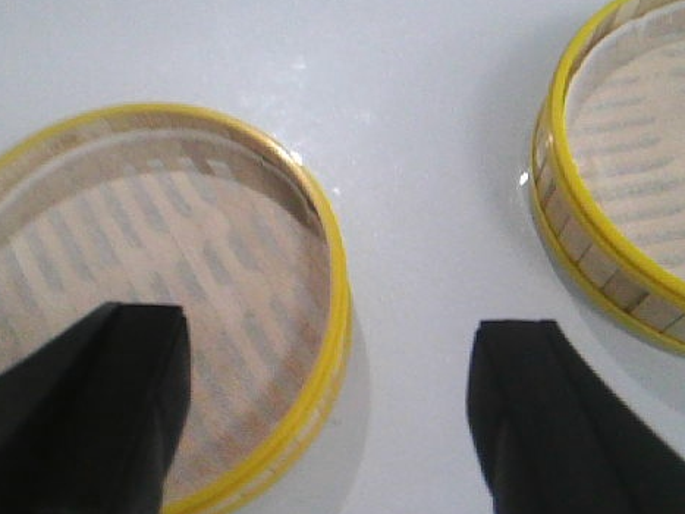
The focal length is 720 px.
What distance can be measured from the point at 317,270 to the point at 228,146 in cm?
9.1

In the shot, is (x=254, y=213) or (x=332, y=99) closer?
(x=254, y=213)

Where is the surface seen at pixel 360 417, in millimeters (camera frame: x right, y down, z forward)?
(9, 84, 390)

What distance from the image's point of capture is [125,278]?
1.354ft

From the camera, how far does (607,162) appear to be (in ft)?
1.303

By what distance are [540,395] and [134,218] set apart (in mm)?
364

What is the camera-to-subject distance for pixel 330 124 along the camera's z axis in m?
0.456

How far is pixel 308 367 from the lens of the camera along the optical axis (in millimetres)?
374

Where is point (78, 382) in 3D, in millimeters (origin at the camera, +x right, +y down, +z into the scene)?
(-34, 16, 94)

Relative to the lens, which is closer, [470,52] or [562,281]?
[562,281]

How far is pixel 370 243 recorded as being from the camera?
0.425 m

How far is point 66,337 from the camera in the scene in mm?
100

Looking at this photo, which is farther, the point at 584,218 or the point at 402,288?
the point at 402,288

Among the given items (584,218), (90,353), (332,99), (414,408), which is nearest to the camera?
(90,353)

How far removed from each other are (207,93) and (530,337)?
401 millimetres

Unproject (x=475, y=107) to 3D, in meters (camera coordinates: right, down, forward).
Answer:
(0.085, -0.095, 0.452)

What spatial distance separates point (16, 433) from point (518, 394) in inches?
2.33

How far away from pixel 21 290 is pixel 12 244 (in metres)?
0.029

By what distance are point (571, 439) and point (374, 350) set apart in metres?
0.318

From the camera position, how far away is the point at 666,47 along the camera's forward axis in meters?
0.423

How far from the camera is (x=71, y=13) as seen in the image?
0.500 m

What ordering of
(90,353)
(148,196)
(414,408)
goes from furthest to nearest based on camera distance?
1. (148,196)
2. (414,408)
3. (90,353)

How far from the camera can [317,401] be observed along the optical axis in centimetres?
34.5
